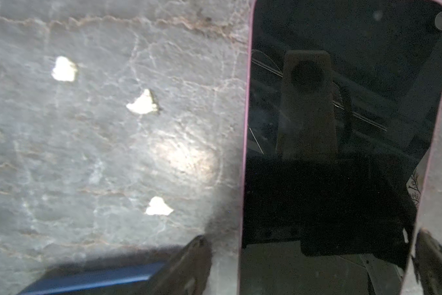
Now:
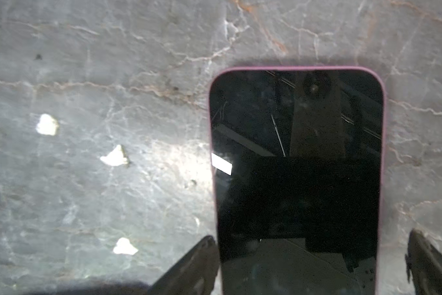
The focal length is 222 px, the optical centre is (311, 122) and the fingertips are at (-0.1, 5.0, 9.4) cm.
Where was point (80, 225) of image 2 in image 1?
[108, 184]
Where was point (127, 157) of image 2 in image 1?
[156, 103]
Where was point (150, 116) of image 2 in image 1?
[181, 53]
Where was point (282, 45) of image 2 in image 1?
out of view
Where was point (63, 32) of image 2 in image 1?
out of view
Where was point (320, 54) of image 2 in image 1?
out of view
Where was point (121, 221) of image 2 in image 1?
[154, 177]
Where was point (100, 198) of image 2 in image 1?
[128, 152]
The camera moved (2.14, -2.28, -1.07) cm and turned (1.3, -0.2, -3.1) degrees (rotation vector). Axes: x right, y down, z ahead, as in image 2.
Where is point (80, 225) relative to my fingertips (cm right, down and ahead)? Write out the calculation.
Match in image 1: (108, 184)
Lens distortion: small
With the camera's turn undone = (108, 184) rotated by (-1.3, 0.2, 3.1) degrees = (105, 178)
Shift in y = 178 − 225 = -47 px
Pixels from centre = 178 − 122 = 56 px
Depth = (focal length × move down − pixels from centre × move ahead) / shift = (222 × (-2.28) − 56 × (-1.07)) / (-47) = (-506.16 − (-59.92)) / (-47) = -446.24 / (-47) = 9.5 cm
Right of the camera ≈ -10.0 cm
Down from the camera ≈ 4.1 cm
From the fingertips = (right, down, depth) − fingertips = (-10.0, 4.1, 9.5) − (-0.1, 5.0, 9.4) = (-9.9, -0.9, 0.1) cm
Between the fingers? no
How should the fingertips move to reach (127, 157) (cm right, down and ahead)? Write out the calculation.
Match in image 1: (156, 103)
Lens distortion: small
With the camera's turn undone = (156, 103) rotated by (-1.3, 0.2, 3.1) degrees = (159, 100)
Shift in y = 100 − 157 = -57 px
Pixels from centre = 100 − 122 = -22 px
Depth = (focal length × move down − pixels from centre × move ahead) / shift = (222 × (-2.28) − (-22) × (-1.07)) / (-57) = (-506.16 − 23.54) / (-57) = -529.7 / (-57) = 9.3 cm
Right of the camera = (x − centre x) × depth / focal length = (127 − 311) × 9.3 / 222 = -7.7 cm
Down from the camera = (y − centre y) × depth / focal length = (157 − 122) × 9.3 / 222 = 1.5 cm
From the fingertips = (right, down, depth) − fingertips = (-7.7, 1.5, 9.3) − (-0.1, 5.0, 9.4) = (-7.6, -3.5, -0.1) cm
Between the fingers? no
